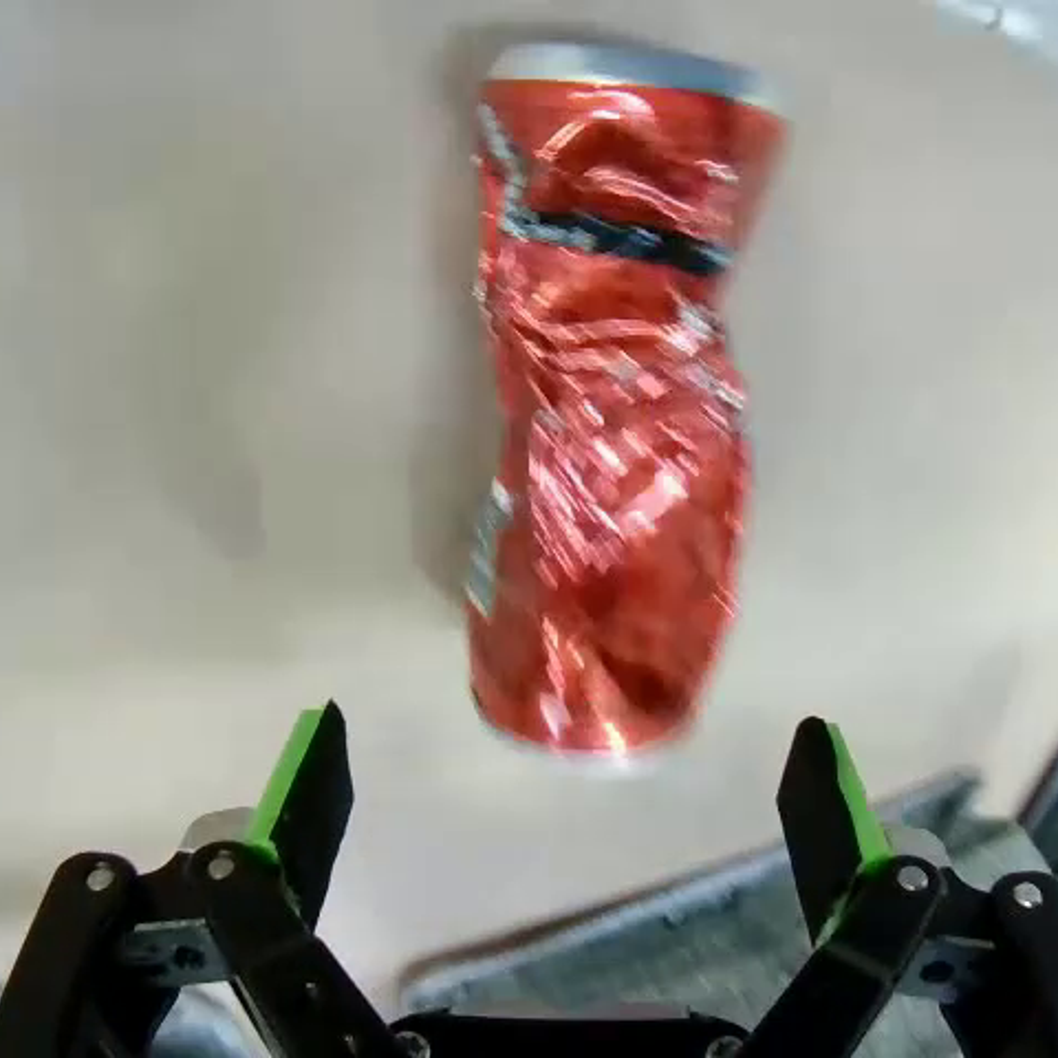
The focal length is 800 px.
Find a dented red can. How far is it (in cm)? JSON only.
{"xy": [613, 422], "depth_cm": 12.2}
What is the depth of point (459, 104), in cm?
13.0
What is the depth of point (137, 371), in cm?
13.5
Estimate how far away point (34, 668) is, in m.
0.156
